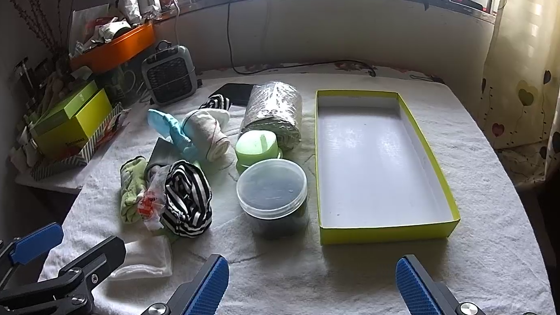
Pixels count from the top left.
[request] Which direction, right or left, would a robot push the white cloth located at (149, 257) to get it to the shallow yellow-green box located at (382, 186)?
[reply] right
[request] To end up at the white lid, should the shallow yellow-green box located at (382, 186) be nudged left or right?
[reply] left
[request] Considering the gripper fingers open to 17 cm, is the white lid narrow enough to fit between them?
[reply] yes
